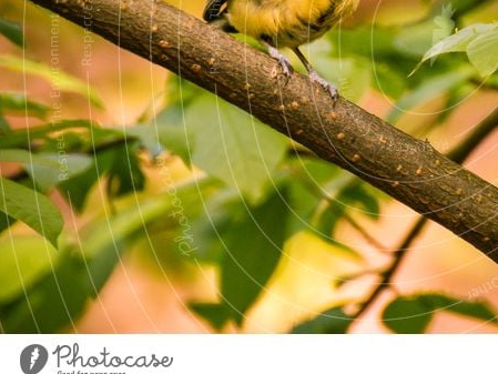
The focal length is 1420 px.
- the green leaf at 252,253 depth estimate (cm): 59.8
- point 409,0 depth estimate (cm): 66.2
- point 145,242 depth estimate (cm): 62.2
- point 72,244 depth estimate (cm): 61.5
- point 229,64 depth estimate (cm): 51.9
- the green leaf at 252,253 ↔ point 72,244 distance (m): 0.082
